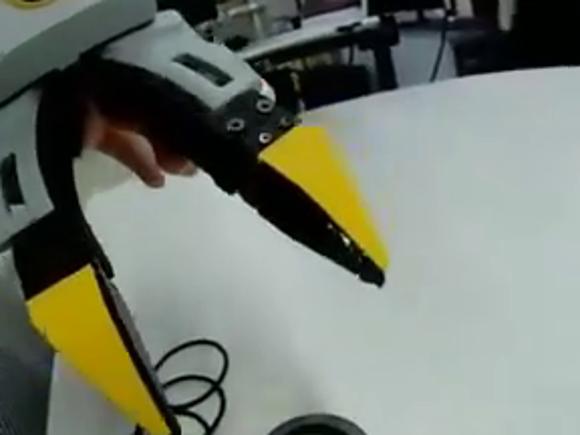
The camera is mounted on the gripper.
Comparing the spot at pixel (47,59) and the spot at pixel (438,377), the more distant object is the spot at pixel (438,377).
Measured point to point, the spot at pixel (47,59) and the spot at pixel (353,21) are 586 mm apart.
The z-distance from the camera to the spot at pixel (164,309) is 246 mm.
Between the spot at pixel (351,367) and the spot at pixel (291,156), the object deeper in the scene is the spot at pixel (351,367).
